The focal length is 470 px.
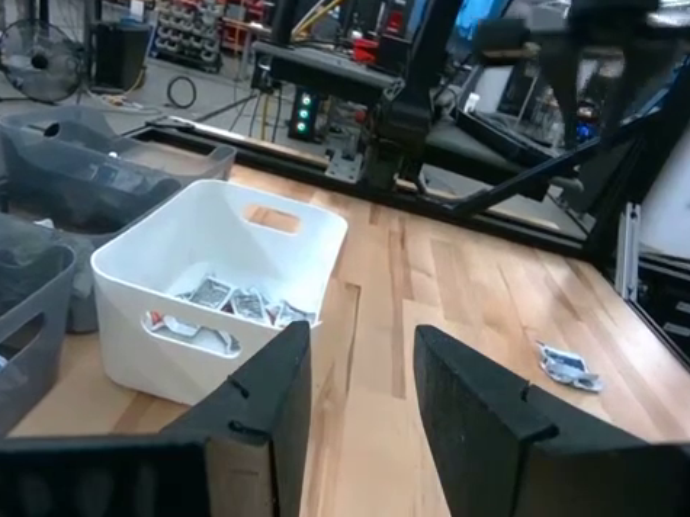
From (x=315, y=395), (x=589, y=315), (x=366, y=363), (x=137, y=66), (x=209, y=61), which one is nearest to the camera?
(x=315, y=395)

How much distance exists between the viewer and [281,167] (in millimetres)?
788

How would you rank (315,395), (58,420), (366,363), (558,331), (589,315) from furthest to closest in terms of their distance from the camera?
(589,315) → (558,331) → (366,363) → (315,395) → (58,420)

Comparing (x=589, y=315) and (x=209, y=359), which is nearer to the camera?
(x=209, y=359)

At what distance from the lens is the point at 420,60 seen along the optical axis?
0.643 meters

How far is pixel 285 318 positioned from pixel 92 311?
156mm

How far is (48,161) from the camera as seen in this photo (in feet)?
1.538

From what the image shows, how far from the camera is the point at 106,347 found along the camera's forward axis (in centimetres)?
30.8

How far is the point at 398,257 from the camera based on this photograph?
61.7 cm

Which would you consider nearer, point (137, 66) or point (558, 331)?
point (558, 331)

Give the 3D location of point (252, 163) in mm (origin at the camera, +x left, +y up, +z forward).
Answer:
(158, 161, 791)

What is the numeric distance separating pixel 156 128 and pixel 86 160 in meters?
0.320

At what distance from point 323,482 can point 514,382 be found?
0.264 m

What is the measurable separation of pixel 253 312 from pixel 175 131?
19.50 inches

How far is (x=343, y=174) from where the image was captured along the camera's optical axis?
812mm

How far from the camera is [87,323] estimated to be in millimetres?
345

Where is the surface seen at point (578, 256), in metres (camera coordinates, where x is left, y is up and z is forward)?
(-0.391, 0.004, 0.802)

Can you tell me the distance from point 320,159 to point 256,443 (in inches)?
32.16

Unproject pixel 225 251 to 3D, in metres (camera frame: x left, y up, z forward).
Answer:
(0.121, 0.007, 0.470)

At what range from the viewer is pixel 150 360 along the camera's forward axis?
1.006 ft

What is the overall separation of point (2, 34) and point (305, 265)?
3.846m

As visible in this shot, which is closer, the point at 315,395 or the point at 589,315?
the point at 315,395

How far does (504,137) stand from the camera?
112.0 centimetres
